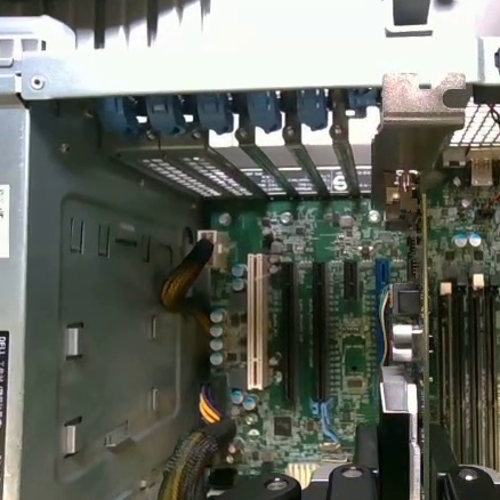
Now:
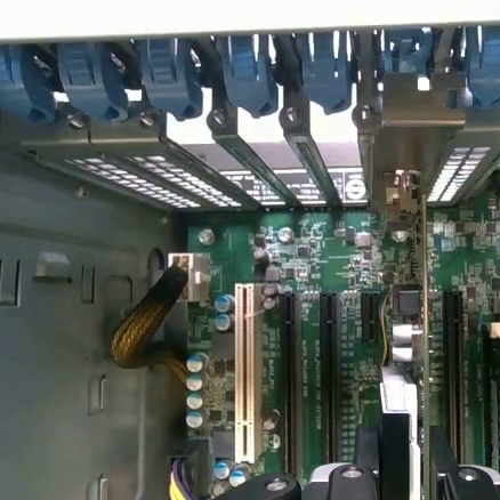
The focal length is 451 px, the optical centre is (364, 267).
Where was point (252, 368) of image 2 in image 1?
[261, 318]
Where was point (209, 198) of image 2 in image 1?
[229, 188]
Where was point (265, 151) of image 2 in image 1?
[272, 154]
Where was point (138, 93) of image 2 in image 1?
[191, 116]
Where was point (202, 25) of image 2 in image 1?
[241, 86]
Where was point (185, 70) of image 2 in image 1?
[224, 103]
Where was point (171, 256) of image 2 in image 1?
[200, 232]
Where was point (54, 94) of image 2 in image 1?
[137, 117]
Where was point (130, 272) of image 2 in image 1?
[171, 243]
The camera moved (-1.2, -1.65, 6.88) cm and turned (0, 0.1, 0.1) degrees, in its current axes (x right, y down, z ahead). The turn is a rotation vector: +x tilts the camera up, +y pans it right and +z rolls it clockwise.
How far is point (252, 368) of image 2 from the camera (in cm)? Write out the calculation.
In image 1: (261, 318)
Lens distortion: small
Without the rotation = (261, 318) rotated by (0, -0.1, -0.1) degrees = (260, 318)
Shift in y = 318 - 368 = -50 px
Pixels from centre = 318 - 267 = 51 px
Depth = (focal length * move down - pixels from centre * move ahead) / shift = (451 * (-1.65) - 51 * 6.88) / (-50) = (-744.15 - 350.88) / (-50) = -1095.03 / (-50) = 21.9 cm
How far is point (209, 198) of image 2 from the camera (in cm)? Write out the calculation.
In image 1: (229, 188)
Lens distortion: small
Without the rotation = (229, 188) rotated by (0, -0.1, -0.1) degrees = (228, 188)
Shift in x = 228 - 209 = 19 px
Pixels from centre = 228 - 364 = -136 px
Depth = (focal length * move right - pixels from centre * move ahead) / shift = (451 * (-1.2) - (-136) * 6.88) / 19 = (-541.2 - (-935.68)) / 19 = 394.48 / 19 = 20.8 cm
